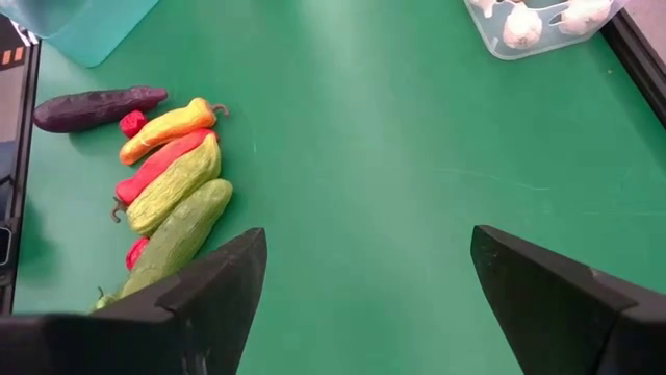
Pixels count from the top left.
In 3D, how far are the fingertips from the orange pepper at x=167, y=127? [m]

Around 0.35 m

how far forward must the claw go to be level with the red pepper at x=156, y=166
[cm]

Around 25 cm

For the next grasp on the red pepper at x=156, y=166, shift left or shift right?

Left

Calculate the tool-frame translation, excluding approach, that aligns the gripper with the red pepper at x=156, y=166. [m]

Left: 0.20 m; down: 0.05 m

